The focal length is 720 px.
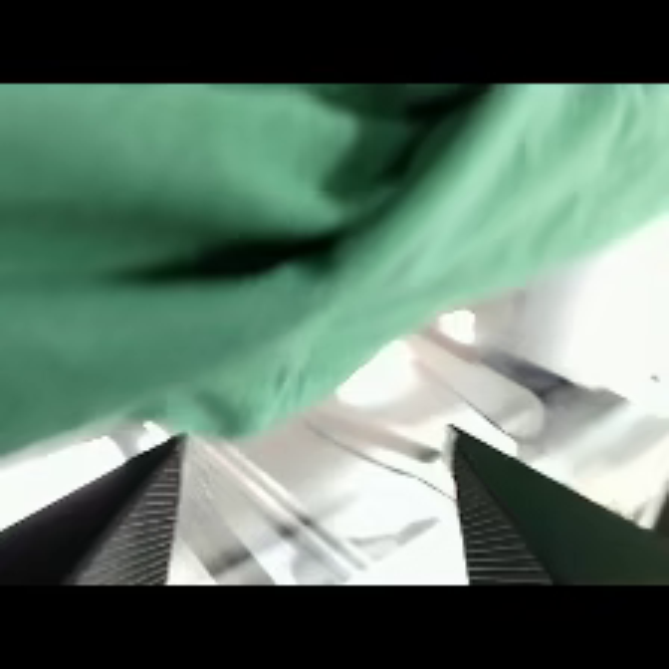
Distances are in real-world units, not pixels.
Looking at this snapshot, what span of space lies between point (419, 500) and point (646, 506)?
366 millimetres

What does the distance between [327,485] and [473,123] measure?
0.471ft

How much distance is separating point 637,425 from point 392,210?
37.8 centimetres

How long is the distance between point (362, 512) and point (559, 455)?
17.8 cm

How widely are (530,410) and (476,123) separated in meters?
0.207

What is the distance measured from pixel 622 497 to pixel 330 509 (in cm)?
34.8

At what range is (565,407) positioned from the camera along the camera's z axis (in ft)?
1.344

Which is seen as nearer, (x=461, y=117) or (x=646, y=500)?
(x=461, y=117)

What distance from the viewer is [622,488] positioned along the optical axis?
0.543 meters

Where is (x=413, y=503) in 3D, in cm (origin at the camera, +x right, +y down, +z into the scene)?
(4.6, 7.2, 32.7)

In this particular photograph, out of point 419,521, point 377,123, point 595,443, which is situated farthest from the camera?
point 595,443

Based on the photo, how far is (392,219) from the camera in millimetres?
208

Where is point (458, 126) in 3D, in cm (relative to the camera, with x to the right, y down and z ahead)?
(4.3, -6.4, 20.9)

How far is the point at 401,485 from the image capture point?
1.031ft

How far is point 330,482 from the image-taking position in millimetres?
279

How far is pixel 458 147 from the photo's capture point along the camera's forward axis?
0.208m

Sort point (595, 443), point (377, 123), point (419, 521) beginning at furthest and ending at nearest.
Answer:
point (595, 443) > point (419, 521) > point (377, 123)

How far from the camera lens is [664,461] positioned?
0.588 m

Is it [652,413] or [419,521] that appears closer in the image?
[419,521]

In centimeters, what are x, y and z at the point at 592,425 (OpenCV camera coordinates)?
(17.4, 4.9, 44.4)

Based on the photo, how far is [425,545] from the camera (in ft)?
1.149

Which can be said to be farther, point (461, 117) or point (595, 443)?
point (595, 443)

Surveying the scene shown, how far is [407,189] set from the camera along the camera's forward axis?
0.685 feet
